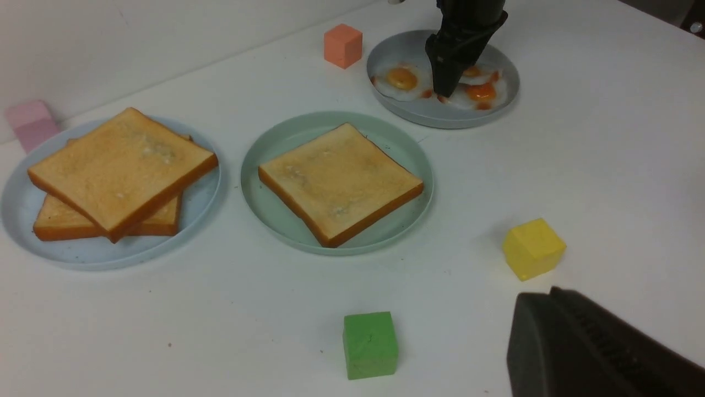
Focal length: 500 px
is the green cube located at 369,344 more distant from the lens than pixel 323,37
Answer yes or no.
No.
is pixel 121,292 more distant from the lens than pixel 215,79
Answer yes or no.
No.
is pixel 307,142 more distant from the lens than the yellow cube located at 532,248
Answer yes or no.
Yes.
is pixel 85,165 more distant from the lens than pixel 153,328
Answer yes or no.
Yes.
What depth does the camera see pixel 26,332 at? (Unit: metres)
0.37 m.
